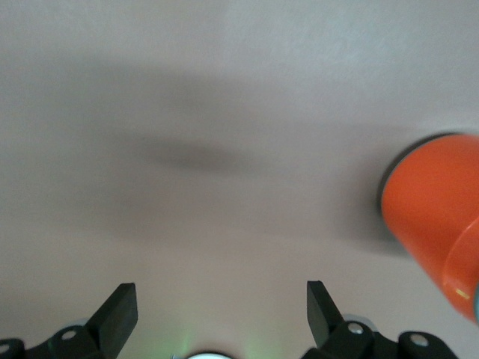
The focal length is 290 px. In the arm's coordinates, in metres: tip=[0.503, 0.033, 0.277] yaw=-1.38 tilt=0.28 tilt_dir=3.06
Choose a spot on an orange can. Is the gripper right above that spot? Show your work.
Orange can: pixel (429, 186)
Going straight down, the gripper lands at: (247, 149)
Gap right in the picture: about 0.217 m
Gap up in the picture: about -0.016 m
Picture right, in the arm's axes = (cos(yaw), sin(yaw)) = (cos(-1.38), sin(-1.38)) = (0.190, -0.982)
Picture up, in the arm's axes = (-sin(yaw), cos(yaw)) = (0.982, 0.190)
Move = gap right * picture right + gap up * picture up = 0.217 * (0.190, -0.982) + (-0.016) * (0.982, 0.190) = (0.026, -0.216) m
Goal = tip + move = (0.503, 0.033) + (0.026, -0.216) = (0.529, -0.183) m
Length of the move = sqrt(0.026^2 + (-0.216)^2) = 0.218 m
Lined up (within 0.02 m)? 0.218 >= 0.02, so no
